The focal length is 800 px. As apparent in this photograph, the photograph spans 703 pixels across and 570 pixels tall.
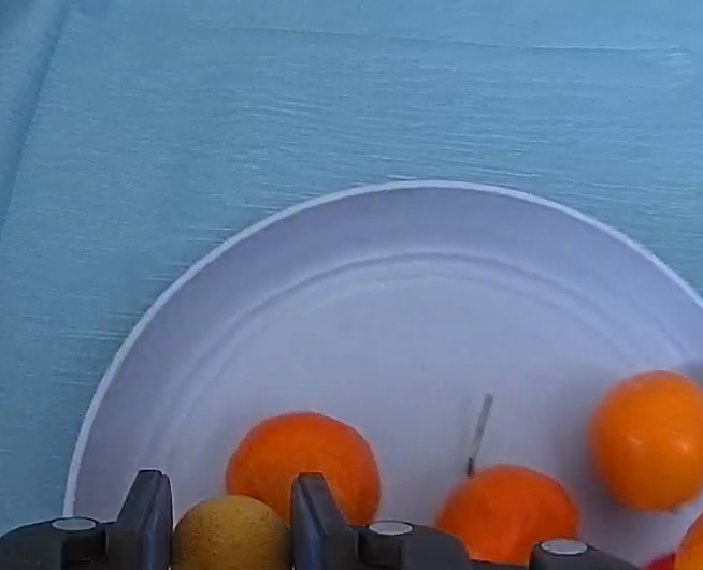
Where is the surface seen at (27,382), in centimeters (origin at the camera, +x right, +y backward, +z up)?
(-9.3, -21.6, -2.8)

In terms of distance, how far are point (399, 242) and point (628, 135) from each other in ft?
0.364

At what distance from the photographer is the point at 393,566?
0.334 ft

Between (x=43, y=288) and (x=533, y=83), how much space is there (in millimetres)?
190

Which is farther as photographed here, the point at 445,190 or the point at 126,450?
the point at 445,190

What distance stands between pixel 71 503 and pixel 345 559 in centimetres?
10.0

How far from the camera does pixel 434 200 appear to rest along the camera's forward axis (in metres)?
0.234

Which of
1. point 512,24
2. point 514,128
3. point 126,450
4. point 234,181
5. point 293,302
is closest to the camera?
point 126,450

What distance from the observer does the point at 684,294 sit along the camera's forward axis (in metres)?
0.224

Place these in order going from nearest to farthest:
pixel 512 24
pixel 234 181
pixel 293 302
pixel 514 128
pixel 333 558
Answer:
pixel 333 558 → pixel 293 302 → pixel 234 181 → pixel 514 128 → pixel 512 24

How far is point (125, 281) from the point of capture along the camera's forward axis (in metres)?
0.236

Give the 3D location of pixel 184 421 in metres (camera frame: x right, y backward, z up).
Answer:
(-0.044, -0.206, -0.036)

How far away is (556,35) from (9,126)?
212 mm

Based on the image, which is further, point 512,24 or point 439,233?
point 512,24

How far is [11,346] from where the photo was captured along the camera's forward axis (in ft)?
0.724

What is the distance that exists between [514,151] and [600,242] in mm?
58

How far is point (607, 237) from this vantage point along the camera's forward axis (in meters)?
0.230

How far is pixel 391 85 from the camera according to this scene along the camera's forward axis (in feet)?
0.931

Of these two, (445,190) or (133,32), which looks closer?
(445,190)

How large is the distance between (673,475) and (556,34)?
7.24 inches

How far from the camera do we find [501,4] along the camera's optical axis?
309mm

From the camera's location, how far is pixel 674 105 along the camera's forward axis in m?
0.292

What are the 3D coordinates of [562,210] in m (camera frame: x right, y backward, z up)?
(0.063, -0.233, 0.022)
